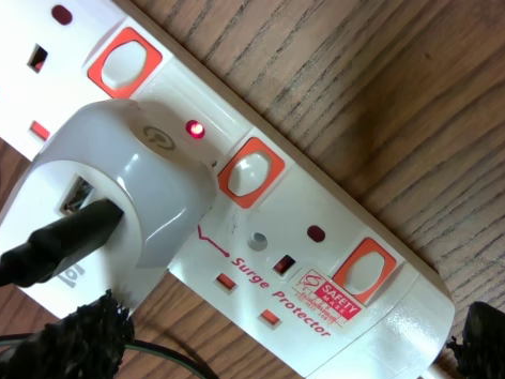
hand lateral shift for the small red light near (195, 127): 34mm left
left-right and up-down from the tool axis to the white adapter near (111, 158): 46mm left; 43mm up
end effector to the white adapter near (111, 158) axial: 8mm
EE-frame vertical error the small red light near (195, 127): 42mm up
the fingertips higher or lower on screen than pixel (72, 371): higher
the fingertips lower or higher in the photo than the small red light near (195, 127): lower
